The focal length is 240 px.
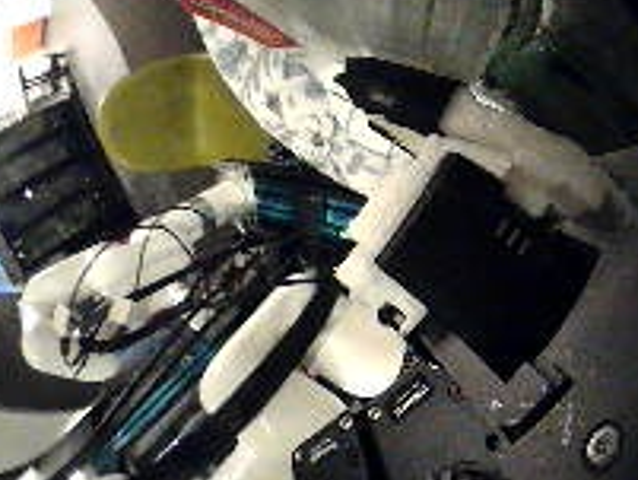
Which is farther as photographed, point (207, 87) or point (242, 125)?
point (242, 125)

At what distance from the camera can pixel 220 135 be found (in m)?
1.016

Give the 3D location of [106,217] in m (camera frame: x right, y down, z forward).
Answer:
(-3.000, -0.428, 2.663)

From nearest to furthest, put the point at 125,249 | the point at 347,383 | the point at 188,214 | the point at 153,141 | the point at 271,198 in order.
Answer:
the point at 347,383 → the point at 125,249 → the point at 188,214 → the point at 271,198 → the point at 153,141

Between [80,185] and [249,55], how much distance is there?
3.683 metres

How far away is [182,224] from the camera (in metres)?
0.489

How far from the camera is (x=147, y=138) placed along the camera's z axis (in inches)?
30.28

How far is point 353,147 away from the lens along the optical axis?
0.393 metres

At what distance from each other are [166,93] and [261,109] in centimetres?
64.8

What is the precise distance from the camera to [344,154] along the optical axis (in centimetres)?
40.8

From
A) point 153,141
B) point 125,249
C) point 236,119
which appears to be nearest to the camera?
point 125,249

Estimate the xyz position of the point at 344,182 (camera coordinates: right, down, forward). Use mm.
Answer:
(46, -102, 436)

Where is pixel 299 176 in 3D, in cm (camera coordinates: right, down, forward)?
(-4.0, -14.3, 54.1)

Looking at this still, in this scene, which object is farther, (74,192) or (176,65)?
(74,192)

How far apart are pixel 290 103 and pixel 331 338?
0.384 m

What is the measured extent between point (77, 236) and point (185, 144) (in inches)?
119.66

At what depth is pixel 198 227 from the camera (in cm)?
52.5

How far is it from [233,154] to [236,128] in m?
0.120

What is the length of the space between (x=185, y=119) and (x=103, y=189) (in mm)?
3052

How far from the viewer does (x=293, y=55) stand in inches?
13.83

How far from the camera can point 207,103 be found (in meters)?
0.903

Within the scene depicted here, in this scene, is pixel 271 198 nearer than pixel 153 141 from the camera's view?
Yes

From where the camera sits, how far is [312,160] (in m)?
0.440
